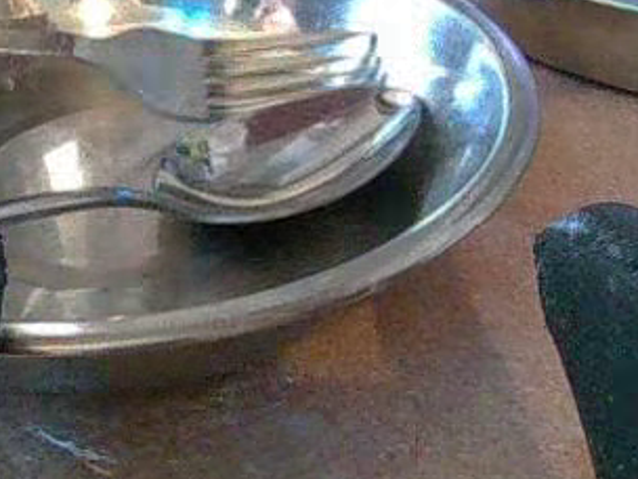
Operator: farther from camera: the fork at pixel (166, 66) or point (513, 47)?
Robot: The fork at pixel (166, 66).
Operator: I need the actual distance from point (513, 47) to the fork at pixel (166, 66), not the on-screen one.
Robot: 80 millimeters.
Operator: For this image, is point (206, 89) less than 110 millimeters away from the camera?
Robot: No.
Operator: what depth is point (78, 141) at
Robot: 189 millimeters.
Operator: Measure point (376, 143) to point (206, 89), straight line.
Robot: 48 millimeters.
